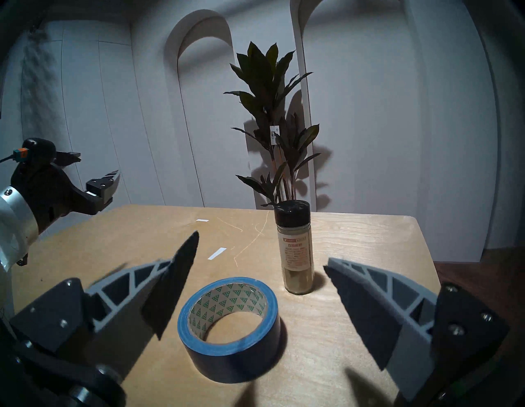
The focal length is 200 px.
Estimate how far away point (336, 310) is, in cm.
22.1
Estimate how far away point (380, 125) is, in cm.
133.6
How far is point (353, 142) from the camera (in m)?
1.461
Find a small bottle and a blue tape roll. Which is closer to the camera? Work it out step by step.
Small bottle: at (292, 214), depth ≈ 21.7 cm
Blue tape roll: at (239, 361), depth ≈ 14.8 cm
Depths: 14.8 < 21.7
Closer: blue tape roll
